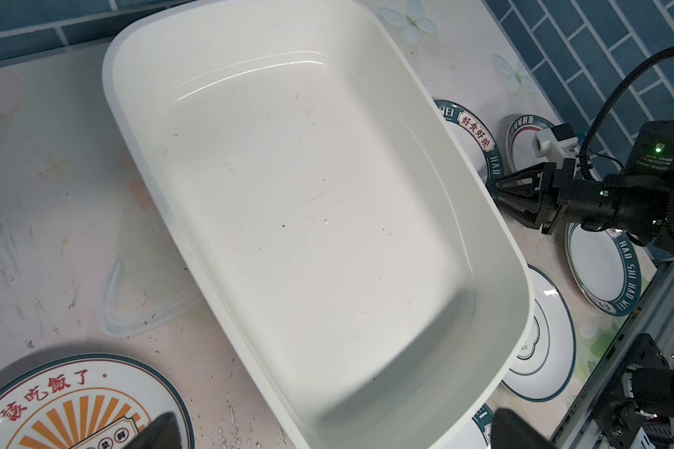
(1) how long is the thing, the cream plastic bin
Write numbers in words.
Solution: Forty-seven centimetres.
